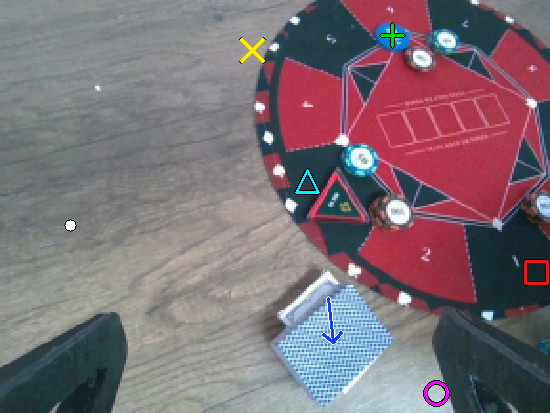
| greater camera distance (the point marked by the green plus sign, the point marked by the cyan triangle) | point marked by the green plus sign |
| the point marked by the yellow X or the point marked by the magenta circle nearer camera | point marked by the magenta circle |
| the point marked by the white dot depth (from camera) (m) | 0.32 |
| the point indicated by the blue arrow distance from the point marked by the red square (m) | 0.27 |
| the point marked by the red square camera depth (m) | 0.38 |
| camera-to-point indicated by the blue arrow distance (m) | 0.29 |
